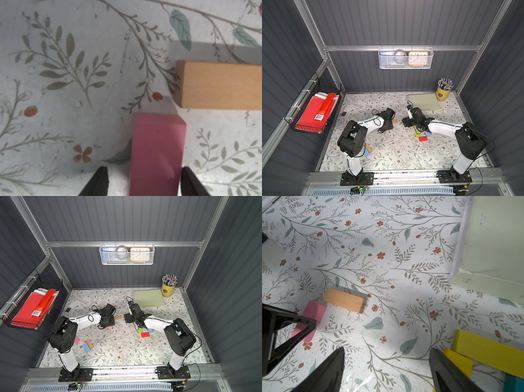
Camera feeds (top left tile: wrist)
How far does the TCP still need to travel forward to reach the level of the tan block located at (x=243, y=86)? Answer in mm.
15 mm.
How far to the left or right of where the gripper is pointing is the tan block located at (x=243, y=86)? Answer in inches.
2.2 in right.
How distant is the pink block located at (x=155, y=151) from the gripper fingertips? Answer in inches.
0.8 in.
